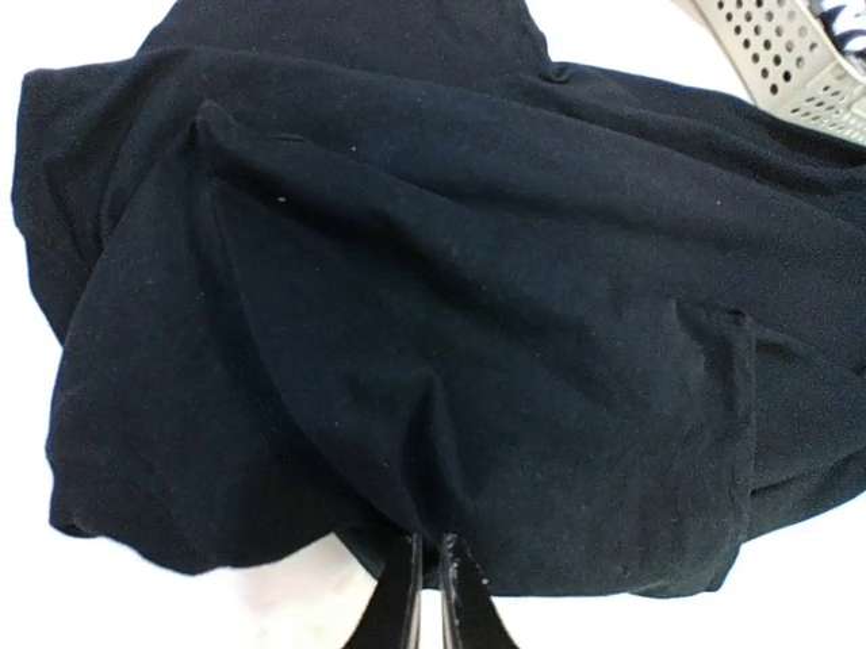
Quick one: gripper-relative move to the white basket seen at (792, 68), all three components in millimetres? -> right: 239 mm, then up: 150 mm, then forward: 196 mm
Quick one: gripper-relative move to the black cloth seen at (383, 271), all three components in millimetres? -> left: 17 mm, then up: 34 mm, then forward: 92 mm
